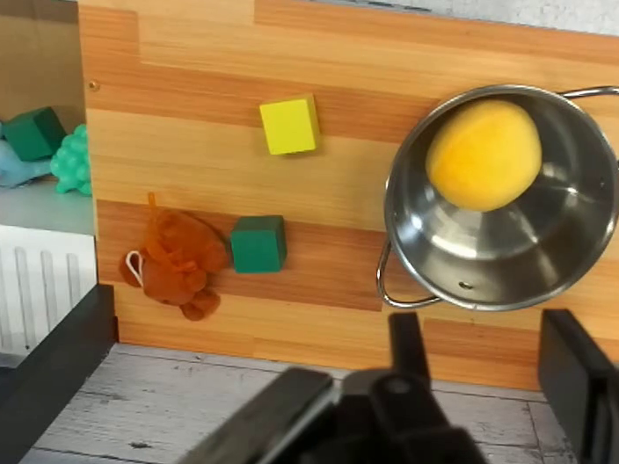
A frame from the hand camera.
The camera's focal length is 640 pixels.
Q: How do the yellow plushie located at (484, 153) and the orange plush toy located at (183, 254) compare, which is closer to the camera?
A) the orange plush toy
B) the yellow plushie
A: B
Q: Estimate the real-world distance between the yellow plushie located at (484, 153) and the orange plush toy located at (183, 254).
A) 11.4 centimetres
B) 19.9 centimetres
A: B
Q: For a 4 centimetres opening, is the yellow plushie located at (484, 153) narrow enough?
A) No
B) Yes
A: A
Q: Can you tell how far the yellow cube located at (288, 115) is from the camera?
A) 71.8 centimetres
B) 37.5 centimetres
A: B
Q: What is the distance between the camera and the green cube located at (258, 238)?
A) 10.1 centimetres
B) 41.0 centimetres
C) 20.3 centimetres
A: B
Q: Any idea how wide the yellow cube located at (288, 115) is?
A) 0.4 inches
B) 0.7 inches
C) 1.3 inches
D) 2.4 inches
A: C
